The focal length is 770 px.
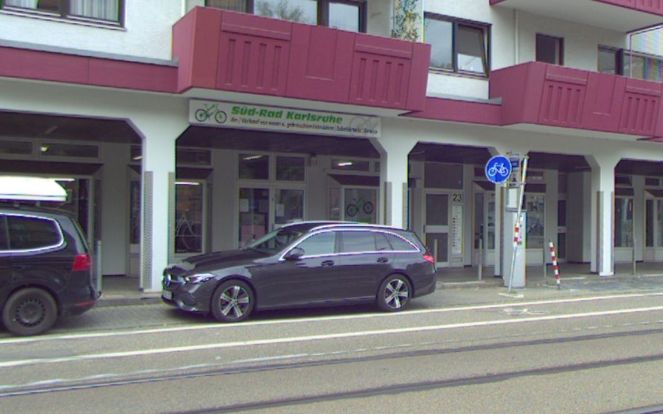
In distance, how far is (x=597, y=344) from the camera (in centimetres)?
848

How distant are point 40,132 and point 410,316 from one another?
9.70 meters

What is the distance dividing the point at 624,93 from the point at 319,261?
958 cm

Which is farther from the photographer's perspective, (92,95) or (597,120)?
(597,120)

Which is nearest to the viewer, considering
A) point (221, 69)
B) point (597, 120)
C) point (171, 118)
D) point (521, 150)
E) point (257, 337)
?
point (257, 337)

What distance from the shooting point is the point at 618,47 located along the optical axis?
19.6 metres

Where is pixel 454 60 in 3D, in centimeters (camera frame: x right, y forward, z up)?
(323, 1981, 368)

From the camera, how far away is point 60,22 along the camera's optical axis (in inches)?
527

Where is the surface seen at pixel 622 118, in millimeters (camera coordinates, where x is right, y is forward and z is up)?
(7030, 17935, 2052)

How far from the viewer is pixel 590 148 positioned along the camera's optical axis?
19172mm

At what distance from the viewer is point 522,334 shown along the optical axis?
9.42 meters

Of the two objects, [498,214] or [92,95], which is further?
[498,214]

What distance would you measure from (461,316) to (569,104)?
7.56 meters

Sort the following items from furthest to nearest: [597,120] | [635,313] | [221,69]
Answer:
[597,120] > [221,69] > [635,313]

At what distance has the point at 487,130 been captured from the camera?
17.5 m

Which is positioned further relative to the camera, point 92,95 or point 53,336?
point 92,95

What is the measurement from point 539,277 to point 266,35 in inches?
338

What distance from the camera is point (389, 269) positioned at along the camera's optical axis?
43.0ft

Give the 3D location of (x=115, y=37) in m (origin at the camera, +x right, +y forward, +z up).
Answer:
(-3.71, 13.79, 2.84)

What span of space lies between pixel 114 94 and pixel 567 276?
11010 millimetres

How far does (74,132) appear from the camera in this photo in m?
17.3

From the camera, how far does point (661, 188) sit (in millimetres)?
25853

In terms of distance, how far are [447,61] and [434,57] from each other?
3419 mm
